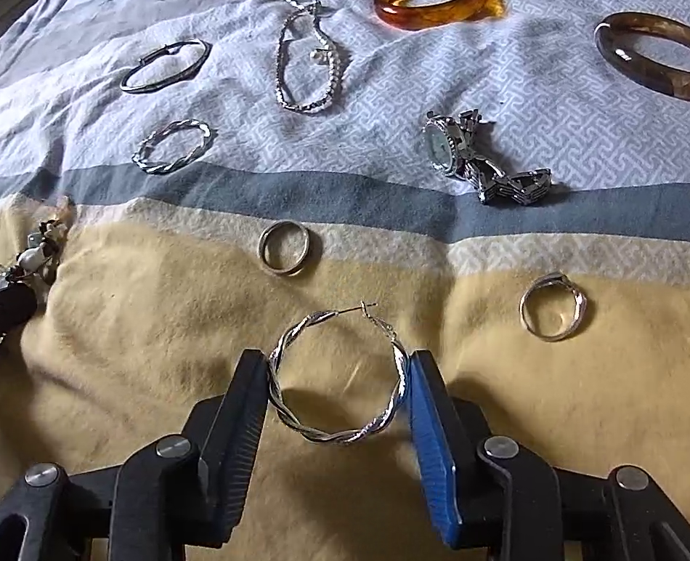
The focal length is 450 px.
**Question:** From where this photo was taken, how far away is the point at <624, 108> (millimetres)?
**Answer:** The camera is separated from the point at <624, 108> by 147 millimetres.

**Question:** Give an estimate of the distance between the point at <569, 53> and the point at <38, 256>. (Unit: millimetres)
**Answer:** The 3D distance between the point at <569, 53> and the point at <38, 256> comes to 273 millimetres.

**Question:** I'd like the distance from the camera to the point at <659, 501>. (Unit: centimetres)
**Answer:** The distance from the camera to the point at <659, 501> is 5.8 centimetres.

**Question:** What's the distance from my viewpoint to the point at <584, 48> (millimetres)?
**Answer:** Seen from the camera, the point at <584, 48> lies at a depth of 172 millimetres.

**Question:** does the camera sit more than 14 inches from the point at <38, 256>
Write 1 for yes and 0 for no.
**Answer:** 0

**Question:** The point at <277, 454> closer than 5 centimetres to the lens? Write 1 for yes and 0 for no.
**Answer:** 0

